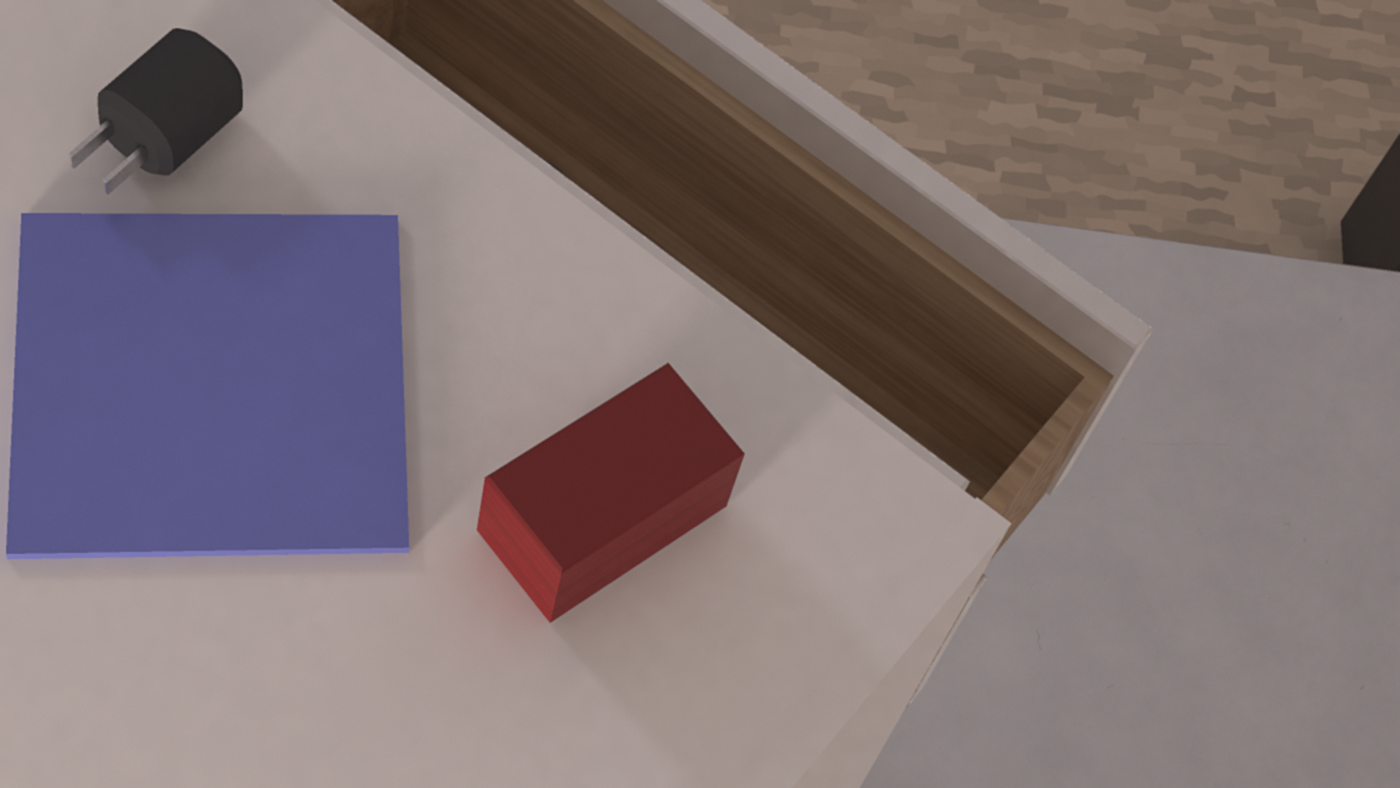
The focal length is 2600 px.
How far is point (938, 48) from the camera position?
242.5 cm

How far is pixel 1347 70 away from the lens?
8.144ft

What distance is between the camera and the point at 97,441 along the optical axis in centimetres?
69.6

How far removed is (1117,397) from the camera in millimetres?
1414

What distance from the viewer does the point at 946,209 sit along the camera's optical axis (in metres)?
0.959

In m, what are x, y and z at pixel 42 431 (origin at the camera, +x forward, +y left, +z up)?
(0.695, 0.176, -0.010)

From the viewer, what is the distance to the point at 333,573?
2.268 ft

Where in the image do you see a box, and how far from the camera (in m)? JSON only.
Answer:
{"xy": [608, 491], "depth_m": 0.677}

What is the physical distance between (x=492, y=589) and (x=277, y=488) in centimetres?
6.4

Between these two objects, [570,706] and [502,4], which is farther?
[502,4]

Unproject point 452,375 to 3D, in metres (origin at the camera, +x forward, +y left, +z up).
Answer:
(0.725, 0.069, 0.005)

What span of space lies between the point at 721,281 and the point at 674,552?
1.228 ft

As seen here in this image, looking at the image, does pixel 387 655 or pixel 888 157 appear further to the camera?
pixel 888 157

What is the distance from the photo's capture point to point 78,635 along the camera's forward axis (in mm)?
673

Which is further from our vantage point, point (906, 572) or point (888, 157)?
point (888, 157)

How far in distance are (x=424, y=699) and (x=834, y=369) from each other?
1.350 ft

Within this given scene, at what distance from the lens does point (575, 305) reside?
74.1 centimetres

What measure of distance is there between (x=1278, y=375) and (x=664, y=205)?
0.500 metres
